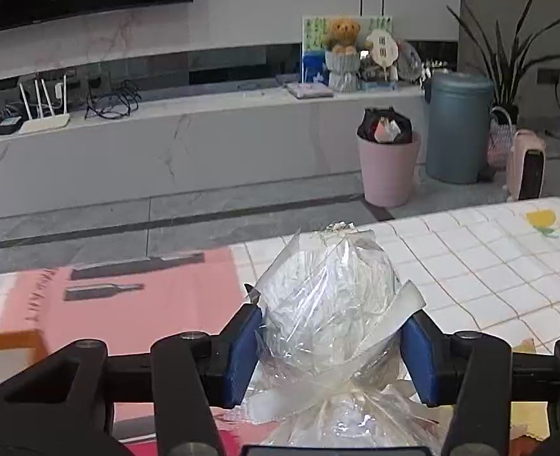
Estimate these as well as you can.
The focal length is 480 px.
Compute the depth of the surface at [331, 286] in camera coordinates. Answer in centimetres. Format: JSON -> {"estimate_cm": 13.8}
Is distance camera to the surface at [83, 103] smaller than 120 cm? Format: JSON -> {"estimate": false}
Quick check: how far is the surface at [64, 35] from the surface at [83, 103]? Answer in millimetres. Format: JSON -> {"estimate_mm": 275}
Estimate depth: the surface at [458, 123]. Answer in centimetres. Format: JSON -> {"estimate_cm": 159.9}
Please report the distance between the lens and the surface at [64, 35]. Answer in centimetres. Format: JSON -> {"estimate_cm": 160.0}
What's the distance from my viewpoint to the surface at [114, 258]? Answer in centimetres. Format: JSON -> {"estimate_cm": 137.6}
